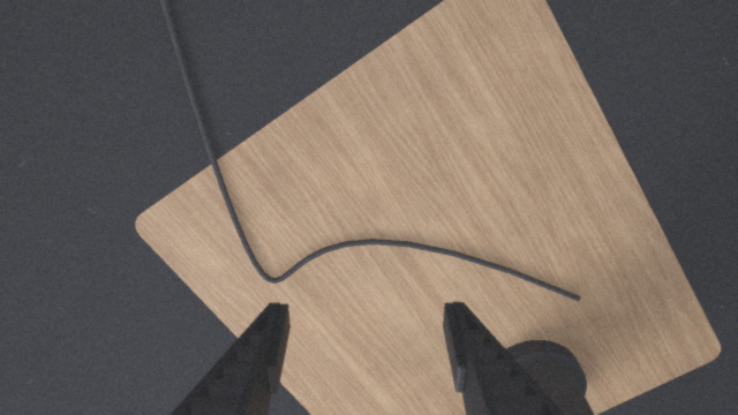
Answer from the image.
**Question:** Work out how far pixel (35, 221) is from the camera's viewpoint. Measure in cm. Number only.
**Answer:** 42.9

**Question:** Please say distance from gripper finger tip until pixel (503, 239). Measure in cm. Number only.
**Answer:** 32.4

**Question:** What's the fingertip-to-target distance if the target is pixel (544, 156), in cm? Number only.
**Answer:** 31.5

